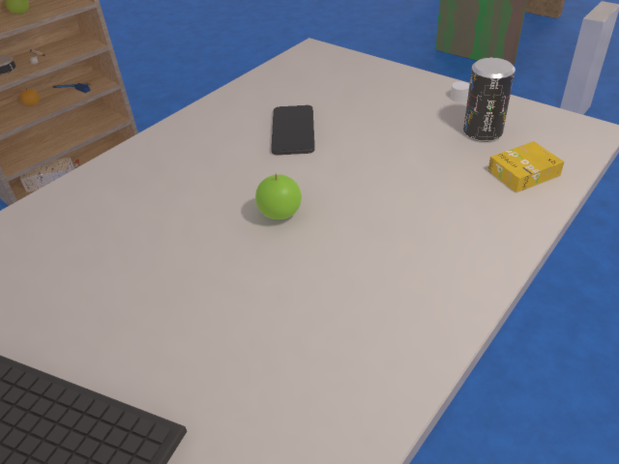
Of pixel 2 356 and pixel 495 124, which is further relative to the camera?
pixel 495 124

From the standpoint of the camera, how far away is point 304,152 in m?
0.954

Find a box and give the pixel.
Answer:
(525, 166)

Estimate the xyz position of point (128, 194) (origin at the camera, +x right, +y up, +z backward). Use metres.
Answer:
(-0.281, 0.058, -0.900)

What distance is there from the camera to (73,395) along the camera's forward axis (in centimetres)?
61.1

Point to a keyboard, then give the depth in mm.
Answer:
(29, 418), 595 mm

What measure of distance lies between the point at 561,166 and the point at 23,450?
0.785m

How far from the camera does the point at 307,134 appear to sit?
98.6cm

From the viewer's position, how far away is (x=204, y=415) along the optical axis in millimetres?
603

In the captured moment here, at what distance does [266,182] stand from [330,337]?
251 mm

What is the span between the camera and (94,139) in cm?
219.4

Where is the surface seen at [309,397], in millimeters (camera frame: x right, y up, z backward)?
(0, -176, -611)

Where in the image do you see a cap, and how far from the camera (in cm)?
[459,91], 104.2 cm

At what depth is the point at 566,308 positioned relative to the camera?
1648 millimetres

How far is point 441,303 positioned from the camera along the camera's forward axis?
2.288ft

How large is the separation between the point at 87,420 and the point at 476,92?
0.713 meters

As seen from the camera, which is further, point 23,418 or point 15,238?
point 15,238

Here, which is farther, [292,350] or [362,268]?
[362,268]

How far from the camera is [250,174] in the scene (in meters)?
0.922

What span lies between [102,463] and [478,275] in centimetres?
47.7

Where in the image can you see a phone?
(293,130)
